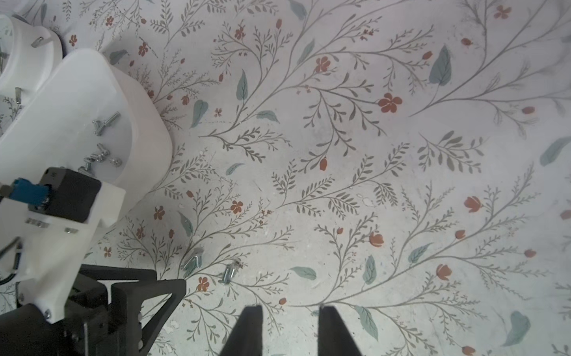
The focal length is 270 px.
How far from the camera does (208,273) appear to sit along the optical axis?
29.2cm

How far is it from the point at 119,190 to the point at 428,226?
0.261m

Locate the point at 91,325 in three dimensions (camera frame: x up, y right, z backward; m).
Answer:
(-0.095, -0.134, -0.186)

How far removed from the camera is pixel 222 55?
305 millimetres

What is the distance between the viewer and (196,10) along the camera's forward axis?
0.321 meters

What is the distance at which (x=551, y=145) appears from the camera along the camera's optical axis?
198mm

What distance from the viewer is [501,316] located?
20.3 centimetres

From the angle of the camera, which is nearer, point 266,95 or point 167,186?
point 266,95

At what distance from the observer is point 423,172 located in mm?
227

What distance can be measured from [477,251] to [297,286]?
0.156m

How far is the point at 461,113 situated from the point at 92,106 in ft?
1.395

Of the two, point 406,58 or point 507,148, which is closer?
point 507,148

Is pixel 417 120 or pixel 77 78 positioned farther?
pixel 77 78

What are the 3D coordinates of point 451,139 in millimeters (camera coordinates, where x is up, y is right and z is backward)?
(31, 140, -222)

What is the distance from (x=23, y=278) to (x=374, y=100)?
0.306 meters

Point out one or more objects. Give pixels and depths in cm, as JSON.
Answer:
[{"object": "storage box", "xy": [77, 96], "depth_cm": 33.1}]

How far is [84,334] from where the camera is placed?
7.26 inches

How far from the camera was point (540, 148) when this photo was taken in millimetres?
201
